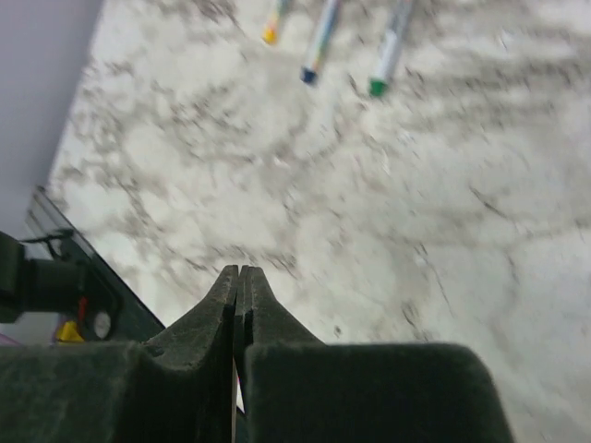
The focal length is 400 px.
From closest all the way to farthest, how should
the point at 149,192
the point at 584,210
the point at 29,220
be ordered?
1. the point at 584,210
2. the point at 149,192
3. the point at 29,220

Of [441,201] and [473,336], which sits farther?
[441,201]

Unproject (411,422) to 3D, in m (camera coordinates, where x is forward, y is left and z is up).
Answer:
(0.031, -0.009, -0.015)

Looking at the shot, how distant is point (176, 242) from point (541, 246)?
28.6 cm

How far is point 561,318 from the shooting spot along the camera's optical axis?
0.18m

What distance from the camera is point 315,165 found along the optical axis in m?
0.28

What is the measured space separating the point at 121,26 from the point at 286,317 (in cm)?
58.9

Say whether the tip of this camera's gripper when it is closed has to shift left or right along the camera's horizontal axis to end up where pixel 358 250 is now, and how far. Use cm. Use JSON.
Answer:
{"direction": "right", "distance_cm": 5.8}

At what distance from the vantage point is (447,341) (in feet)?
0.68

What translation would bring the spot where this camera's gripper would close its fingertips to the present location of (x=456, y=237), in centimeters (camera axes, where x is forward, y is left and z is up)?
(6.7, -10.3, 1.1)

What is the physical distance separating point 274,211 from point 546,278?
6.75 inches

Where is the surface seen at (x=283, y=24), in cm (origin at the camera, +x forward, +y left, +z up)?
(32.7, 1.0, 16.1)

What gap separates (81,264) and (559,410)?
0.47 meters

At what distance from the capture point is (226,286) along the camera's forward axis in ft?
0.38

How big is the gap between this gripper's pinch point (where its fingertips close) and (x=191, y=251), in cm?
21.8

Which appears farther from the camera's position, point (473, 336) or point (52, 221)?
point (52, 221)

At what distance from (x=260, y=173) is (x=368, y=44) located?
118 mm

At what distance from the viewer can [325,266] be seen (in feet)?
0.86

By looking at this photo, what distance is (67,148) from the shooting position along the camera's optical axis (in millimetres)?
593

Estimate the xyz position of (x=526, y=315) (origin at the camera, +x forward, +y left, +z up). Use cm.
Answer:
(18.9, -10.5, -4.3)

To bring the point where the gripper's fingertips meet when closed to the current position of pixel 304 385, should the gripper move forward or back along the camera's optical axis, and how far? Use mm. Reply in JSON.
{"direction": "back", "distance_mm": 116}

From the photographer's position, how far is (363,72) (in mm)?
270

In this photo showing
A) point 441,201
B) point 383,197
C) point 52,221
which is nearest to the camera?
point 441,201

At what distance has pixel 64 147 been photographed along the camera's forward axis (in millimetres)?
606

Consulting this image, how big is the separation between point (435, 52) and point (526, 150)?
0.08m

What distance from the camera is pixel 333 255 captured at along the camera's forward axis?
0.26 meters

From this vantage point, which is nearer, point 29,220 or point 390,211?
point 390,211
